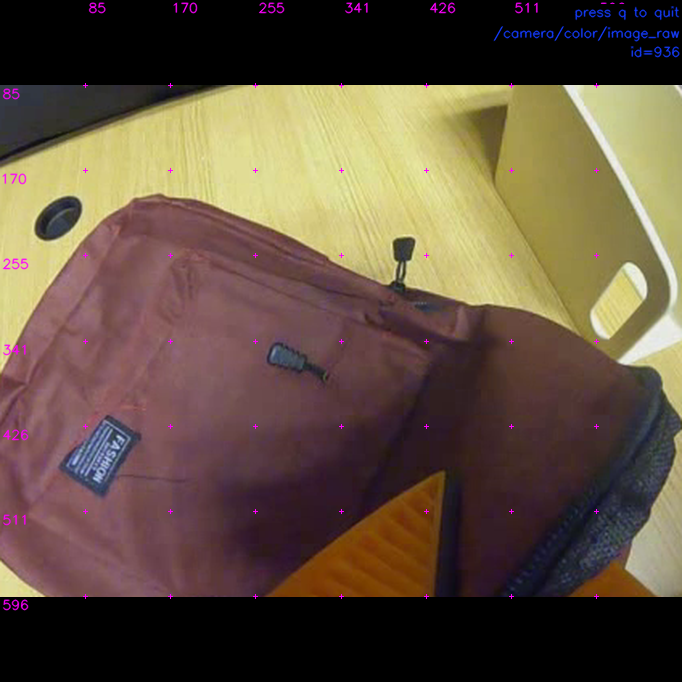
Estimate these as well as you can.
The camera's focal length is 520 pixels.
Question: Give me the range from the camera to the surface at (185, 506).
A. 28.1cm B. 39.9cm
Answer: A

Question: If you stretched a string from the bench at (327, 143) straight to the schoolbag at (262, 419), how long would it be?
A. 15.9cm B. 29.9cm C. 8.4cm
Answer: B

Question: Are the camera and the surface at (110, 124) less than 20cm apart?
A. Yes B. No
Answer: B

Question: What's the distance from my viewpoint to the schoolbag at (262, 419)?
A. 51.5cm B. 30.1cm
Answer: B

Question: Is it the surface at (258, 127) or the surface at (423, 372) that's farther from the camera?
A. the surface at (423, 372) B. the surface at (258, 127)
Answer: B

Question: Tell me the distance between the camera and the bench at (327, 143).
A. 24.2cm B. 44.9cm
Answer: B

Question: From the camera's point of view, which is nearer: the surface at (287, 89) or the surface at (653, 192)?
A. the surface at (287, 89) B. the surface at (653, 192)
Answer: B

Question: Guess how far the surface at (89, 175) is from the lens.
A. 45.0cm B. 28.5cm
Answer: A

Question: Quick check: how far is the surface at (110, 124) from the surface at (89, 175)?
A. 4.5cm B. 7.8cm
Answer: B

